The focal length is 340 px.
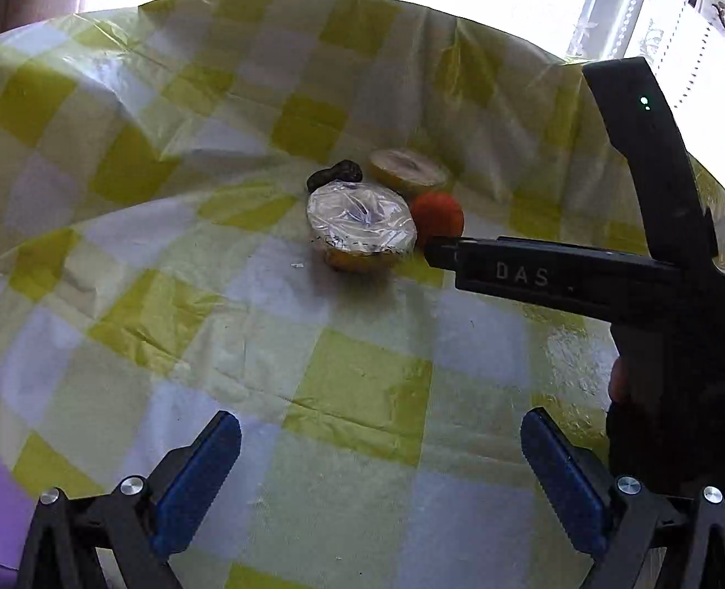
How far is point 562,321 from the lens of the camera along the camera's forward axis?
0.683 ft

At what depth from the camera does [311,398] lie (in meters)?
0.14

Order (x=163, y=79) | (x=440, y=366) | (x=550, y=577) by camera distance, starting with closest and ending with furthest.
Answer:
(x=550, y=577) < (x=440, y=366) < (x=163, y=79)

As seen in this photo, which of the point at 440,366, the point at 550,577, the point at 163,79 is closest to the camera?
the point at 550,577

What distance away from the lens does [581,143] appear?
0.26m

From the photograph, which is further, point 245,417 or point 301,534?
point 245,417

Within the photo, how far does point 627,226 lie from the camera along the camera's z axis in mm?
269

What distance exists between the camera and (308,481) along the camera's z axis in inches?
4.45

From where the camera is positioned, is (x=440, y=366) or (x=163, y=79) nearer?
(x=440, y=366)

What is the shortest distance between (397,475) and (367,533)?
27 mm

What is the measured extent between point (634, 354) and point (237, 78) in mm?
352

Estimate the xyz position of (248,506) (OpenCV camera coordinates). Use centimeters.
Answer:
(-4.2, 7.5, 10.1)

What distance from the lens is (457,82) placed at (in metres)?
0.25

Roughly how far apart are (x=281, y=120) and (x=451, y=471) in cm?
29.5

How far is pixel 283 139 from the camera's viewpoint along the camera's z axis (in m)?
0.28

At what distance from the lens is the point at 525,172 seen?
0.928ft

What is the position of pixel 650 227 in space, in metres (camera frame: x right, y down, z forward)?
(0.095, -0.025, 0.082)

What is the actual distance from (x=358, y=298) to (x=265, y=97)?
0.22m

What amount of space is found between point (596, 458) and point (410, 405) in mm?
88

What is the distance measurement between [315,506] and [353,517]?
0.57 inches

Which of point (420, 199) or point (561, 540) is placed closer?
point (561, 540)

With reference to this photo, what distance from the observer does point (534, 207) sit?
0.979 feet

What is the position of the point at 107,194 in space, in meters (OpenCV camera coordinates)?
(-0.189, -0.078, 0.194)
